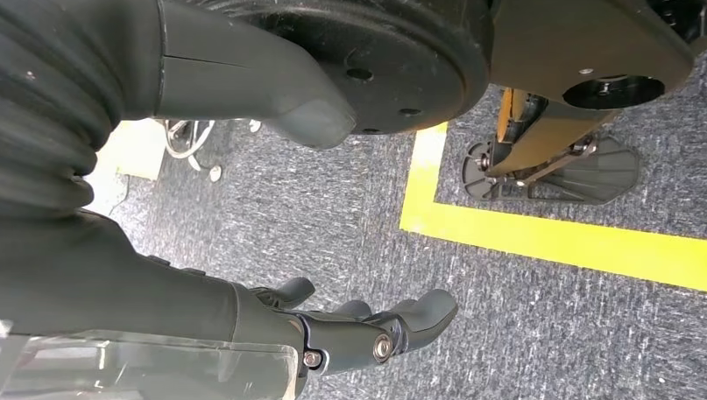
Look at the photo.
- nearer the camera? point <575, 214> or point <677, 63>
A: point <575, 214> B: point <677, 63>
- B
- Is the distance from the camera to point <447, 172> smaller than the distance from the camera to point <545, 352>?
A: No B: Yes
- A
- Which object has the greater depth, point <653, 214> or point <456, 207>?
A: point <653, 214> B: point <456, 207>
- B
- How far is point <483, 225> located from point <456, 207>?
A: 0.091 metres B: 0.057 metres
- B
- How far is point <545, 352> located from point <575, 214>?
A: 0.347 metres B: 0.202 metres
- B
- distance camera point <483, 225>
A: 0.617 metres B: 1.692 metres C: 1.021 metres
- A
